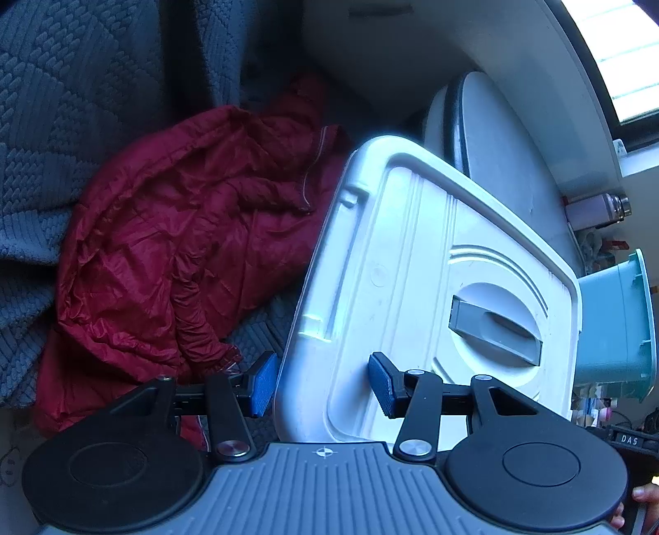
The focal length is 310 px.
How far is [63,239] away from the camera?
210mm

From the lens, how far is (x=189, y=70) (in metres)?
0.265

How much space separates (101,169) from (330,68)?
1.962 feet

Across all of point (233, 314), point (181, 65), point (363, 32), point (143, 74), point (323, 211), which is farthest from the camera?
point (363, 32)

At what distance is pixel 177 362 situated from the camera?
0.308 metres

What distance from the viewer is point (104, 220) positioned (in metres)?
0.217

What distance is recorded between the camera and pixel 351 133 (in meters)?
0.617

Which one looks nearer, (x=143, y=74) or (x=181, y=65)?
(x=143, y=74)

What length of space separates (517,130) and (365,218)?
59.5cm

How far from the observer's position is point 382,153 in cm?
15.1

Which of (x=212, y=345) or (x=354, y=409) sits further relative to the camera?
(x=212, y=345)

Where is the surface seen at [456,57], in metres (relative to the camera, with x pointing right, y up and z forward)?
(0.290, 0.500, 0.500)

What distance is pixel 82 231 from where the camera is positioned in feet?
0.645

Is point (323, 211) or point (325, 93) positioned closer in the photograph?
point (323, 211)

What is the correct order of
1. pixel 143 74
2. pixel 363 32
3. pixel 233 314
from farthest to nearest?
pixel 363 32 → pixel 233 314 → pixel 143 74

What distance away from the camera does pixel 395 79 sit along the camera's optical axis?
600mm

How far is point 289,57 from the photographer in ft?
1.751

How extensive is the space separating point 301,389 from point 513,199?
13.51 inches

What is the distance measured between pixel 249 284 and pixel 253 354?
0.097m

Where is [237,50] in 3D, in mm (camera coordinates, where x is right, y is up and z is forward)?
(-119, 319, 320)

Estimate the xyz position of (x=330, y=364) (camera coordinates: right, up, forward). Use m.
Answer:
(0.002, -0.033, 0.125)

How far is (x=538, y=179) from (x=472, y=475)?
2.087 ft

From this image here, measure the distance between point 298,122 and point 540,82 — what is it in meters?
0.576
